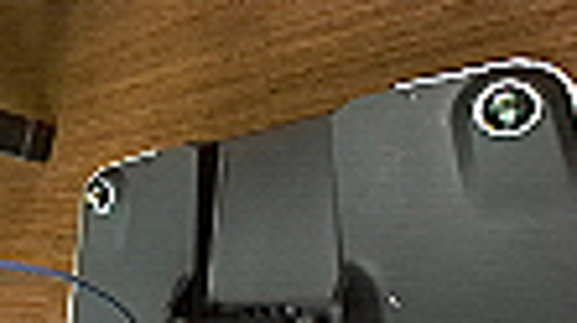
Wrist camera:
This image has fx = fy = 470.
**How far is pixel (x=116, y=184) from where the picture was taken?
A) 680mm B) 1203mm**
A

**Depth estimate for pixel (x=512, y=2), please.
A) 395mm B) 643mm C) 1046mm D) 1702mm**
B

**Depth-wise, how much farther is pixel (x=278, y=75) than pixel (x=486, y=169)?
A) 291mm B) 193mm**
A

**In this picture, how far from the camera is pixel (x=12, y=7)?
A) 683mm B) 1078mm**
B

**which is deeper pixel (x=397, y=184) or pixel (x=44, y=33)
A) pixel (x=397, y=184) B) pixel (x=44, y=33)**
B

